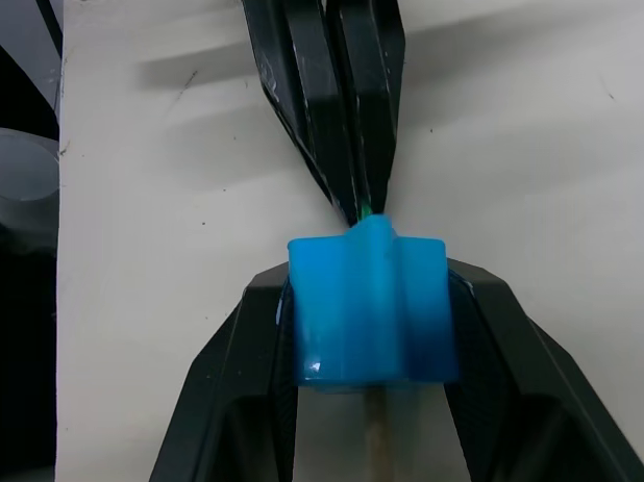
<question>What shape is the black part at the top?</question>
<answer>It is long and ridged, tapering to a narrow tip.</answer>
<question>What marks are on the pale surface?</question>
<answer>It has a few small dark specks and scratches.</answer>
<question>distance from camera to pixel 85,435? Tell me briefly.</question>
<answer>Roughly 3.6 inches from the viewpoint.</answer>
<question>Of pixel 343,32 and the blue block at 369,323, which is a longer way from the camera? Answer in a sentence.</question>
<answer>It's pixel 343,32.</answer>
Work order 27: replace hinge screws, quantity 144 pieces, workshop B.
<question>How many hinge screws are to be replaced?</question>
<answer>144 pieces</answer>
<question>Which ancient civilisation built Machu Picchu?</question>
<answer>The Inca</answer>
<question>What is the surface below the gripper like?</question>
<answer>A flat, whitish surface</answer>
